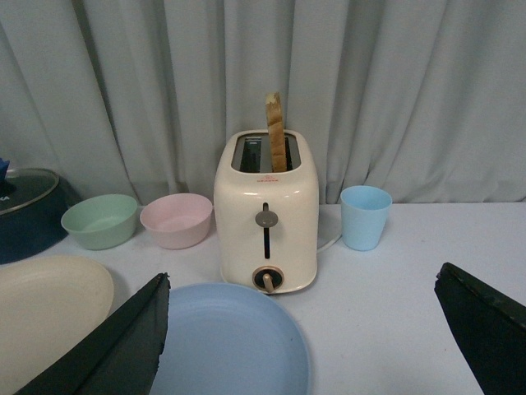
Input: Is the cream plate at x=45, y=316 leftward or rightward of the gripper?
(A) right (B) left
Output: (B) left
Input: How far does the TCP still need to travel forward to reach the level of the light blue plate at x=231, y=341?
(A) 33.6 cm (B) 16.7 cm
Output: (B) 16.7 cm
Input: sideways offset the light blue plate at x=231, y=341 vs gripper
(A) left by 4.5 cm (B) right by 4.5 cm
Output: (A) left by 4.5 cm
Input: How much does the wrist need to advance for the fingertips to be even with the cream plate at x=45, y=316?
(A) 20.3 cm (B) 4.9 cm (C) 9.9 cm (D) 41.4 cm
Output: (A) 20.3 cm
